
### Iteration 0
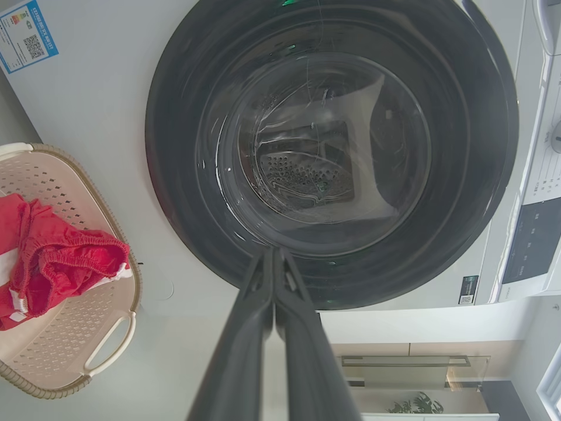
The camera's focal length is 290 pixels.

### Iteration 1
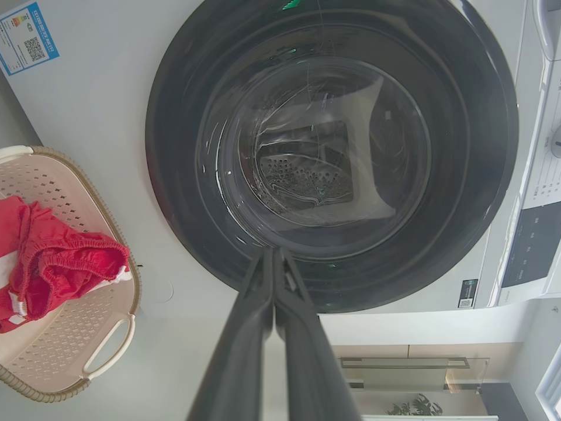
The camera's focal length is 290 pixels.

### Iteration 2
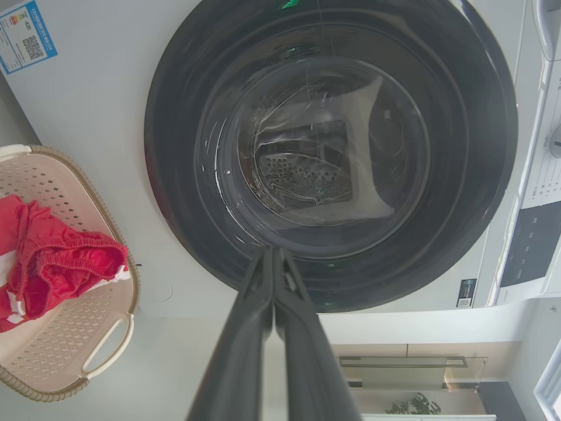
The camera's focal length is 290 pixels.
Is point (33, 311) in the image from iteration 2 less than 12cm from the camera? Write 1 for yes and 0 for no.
0
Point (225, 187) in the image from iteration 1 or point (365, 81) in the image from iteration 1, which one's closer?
Comparing point (365, 81) in the image from iteration 1 and point (225, 187) in the image from iteration 1, the smaller distance from the camera belongs to point (365, 81) in the image from iteration 1.
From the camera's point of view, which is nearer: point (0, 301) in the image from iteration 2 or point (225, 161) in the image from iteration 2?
Between point (0, 301) in the image from iteration 2 and point (225, 161) in the image from iteration 2, the one that comes first in depth is point (0, 301) in the image from iteration 2.
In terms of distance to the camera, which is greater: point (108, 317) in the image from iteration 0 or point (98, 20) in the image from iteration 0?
Seen from the camera, of point (108, 317) in the image from iteration 0 and point (98, 20) in the image from iteration 0 the further one is point (108, 317) in the image from iteration 0.
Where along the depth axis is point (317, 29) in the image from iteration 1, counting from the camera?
The photo places point (317, 29) in the image from iteration 1 at a depth of 32.0cm.
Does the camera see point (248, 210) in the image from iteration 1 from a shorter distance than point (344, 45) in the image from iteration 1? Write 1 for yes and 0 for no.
0
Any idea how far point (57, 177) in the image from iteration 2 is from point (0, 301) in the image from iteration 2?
A straight line from point (57, 177) in the image from iteration 2 to point (0, 301) in the image from iteration 2 would be 15.6cm long.
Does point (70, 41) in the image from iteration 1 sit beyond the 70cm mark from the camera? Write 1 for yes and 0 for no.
0
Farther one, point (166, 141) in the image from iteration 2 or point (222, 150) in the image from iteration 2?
Of point (166, 141) in the image from iteration 2 and point (222, 150) in the image from iteration 2, the camera is farther from point (222, 150) in the image from iteration 2.
